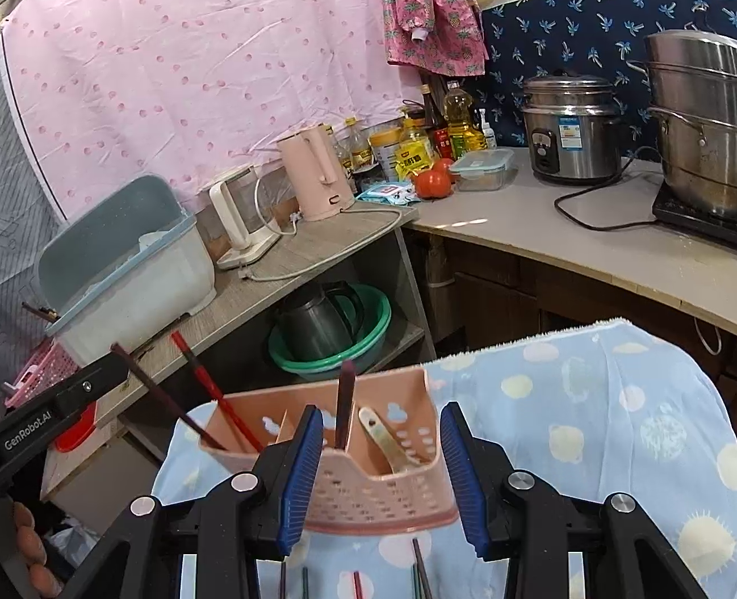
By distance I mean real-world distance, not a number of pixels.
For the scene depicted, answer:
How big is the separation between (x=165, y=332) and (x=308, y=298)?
347 millimetres

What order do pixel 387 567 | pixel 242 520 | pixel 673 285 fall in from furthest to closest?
pixel 673 285
pixel 387 567
pixel 242 520

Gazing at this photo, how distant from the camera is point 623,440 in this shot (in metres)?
0.238

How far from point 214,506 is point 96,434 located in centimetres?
82.4

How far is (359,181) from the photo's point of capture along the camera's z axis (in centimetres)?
99.2

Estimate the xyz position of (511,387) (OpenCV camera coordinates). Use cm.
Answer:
(15.0, 9.1, 34.1)

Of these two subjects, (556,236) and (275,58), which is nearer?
(556,236)

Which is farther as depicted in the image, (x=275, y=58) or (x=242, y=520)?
(x=275, y=58)

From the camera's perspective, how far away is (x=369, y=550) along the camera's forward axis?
26.2cm

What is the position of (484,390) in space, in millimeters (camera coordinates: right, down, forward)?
(125, 97, 355)

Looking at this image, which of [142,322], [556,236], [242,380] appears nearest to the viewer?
[556,236]

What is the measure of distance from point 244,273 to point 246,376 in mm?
423

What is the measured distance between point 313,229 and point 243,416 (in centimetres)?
63.3

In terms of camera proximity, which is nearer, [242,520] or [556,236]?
[242,520]

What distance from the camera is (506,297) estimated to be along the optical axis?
2.698 ft

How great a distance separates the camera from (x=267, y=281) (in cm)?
68.8

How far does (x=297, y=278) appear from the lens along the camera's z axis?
0.654 meters

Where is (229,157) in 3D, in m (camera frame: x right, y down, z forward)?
(-0.377, -0.390, 0.850)

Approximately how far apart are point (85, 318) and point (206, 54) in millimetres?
719

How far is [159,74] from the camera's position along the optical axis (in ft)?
2.115

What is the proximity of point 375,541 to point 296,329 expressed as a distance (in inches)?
25.45

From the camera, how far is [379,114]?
1.082 m

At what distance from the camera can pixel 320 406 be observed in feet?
0.898
